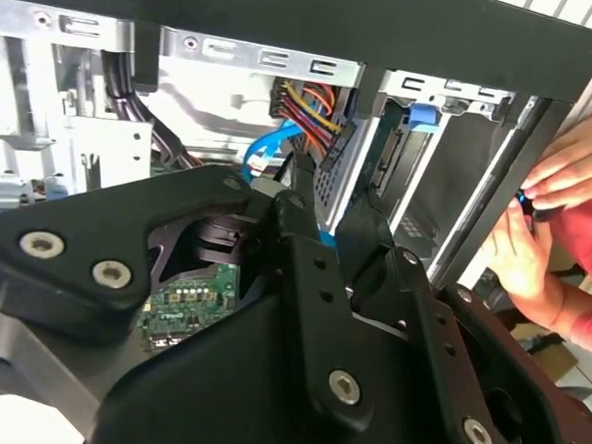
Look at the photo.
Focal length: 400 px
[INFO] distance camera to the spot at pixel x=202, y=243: 0.113 meters
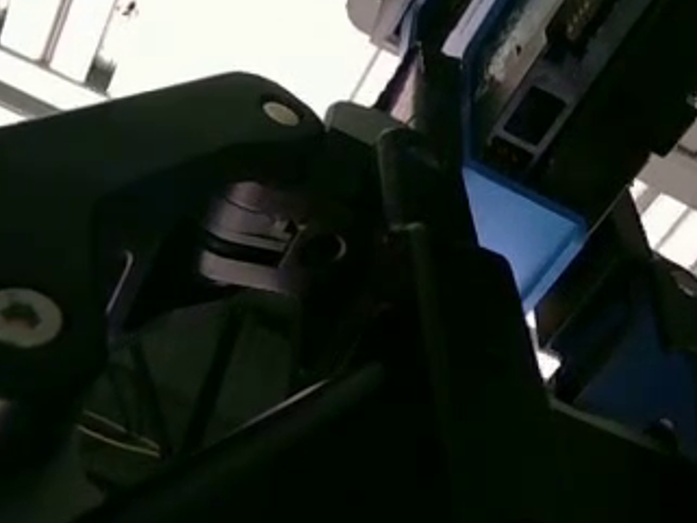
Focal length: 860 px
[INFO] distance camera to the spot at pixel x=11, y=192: 0.084 meters
